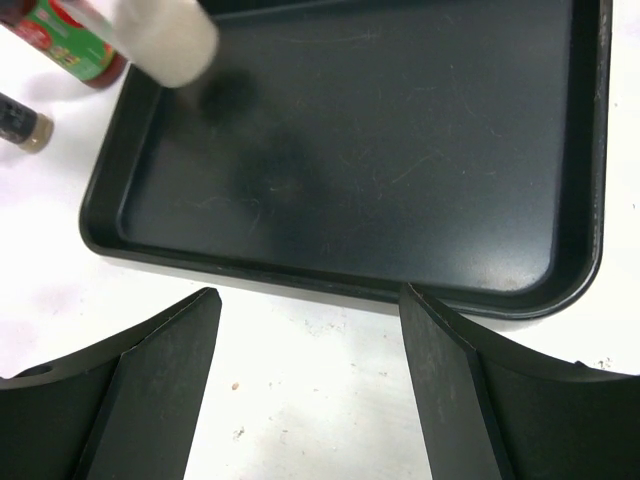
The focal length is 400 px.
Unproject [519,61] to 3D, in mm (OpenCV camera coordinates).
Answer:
(120, -111, 237)

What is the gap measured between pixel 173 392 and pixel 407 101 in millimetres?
223

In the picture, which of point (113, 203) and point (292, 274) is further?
point (113, 203)

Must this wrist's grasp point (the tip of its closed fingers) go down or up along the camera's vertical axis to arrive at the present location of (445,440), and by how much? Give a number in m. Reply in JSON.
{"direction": "down", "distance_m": 0.029}

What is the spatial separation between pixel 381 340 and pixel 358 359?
0.056 ft

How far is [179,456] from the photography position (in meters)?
0.108

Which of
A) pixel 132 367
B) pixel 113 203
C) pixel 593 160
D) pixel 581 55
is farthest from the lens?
pixel 113 203

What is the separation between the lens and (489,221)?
0.713 feet

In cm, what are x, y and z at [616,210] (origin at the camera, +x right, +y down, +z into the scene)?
(15.0, -1.7, 19.8)

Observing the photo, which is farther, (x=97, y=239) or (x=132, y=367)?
(x=97, y=239)

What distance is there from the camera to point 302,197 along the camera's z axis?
26.4 cm

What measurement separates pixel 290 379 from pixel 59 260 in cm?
23.7

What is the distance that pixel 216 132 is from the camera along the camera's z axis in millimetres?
307

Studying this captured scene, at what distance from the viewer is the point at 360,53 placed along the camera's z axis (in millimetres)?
280

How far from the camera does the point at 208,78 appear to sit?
0.327m

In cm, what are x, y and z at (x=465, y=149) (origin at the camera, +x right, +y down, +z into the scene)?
(8.6, -5.6, 23.3)

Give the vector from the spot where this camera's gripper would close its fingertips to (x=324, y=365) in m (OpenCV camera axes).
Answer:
(0.007, 0.052, 0.079)

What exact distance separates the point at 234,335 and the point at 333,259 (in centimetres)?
8.1

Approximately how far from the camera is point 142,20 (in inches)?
10.21

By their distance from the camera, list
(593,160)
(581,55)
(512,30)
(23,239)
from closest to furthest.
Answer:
(593,160), (581,55), (512,30), (23,239)

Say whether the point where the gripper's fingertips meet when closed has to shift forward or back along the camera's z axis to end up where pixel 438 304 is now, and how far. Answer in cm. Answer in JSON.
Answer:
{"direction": "back", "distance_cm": 3.2}

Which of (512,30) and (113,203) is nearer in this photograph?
(512,30)

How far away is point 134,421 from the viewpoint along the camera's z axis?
0.275ft

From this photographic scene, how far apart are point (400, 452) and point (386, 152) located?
0.569 feet

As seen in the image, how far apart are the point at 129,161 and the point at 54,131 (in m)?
0.126

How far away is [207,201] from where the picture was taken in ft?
0.958

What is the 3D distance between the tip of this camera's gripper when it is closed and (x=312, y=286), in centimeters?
7.2
